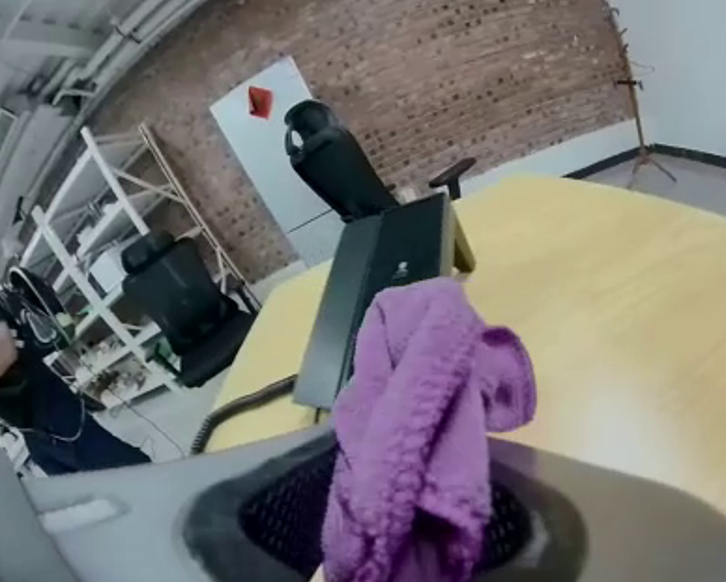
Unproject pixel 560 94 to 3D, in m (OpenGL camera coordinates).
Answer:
(1.463, 1.507, -1.582)

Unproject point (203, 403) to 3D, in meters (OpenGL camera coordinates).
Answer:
(-1.209, -0.834, -1.906)

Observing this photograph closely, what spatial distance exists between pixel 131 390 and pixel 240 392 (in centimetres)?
319.5

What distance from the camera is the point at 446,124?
179.6 cm

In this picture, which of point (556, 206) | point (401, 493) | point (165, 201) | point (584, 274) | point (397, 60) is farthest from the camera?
point (165, 201)

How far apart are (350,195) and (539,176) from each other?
76.9 cm

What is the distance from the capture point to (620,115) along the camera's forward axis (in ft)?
5.117

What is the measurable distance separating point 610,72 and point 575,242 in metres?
2.699

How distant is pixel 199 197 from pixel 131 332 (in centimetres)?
134.0

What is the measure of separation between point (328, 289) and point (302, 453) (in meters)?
0.183

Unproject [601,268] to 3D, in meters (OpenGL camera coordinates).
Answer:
(0.206, 0.020, -0.196)

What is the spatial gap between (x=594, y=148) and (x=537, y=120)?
0.576 meters

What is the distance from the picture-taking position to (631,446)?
92 mm

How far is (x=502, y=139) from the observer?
1.809 m

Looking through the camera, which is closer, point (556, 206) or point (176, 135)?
point (556, 206)

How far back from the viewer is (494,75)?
1.591 meters

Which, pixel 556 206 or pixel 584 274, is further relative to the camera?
pixel 556 206

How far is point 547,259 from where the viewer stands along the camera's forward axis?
246 mm

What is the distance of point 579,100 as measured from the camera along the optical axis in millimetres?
1575

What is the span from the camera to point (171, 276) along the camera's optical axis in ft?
4.947

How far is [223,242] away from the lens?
230.4 cm

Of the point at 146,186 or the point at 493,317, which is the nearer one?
the point at 493,317

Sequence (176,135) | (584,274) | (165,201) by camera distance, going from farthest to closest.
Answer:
(165,201)
(176,135)
(584,274)
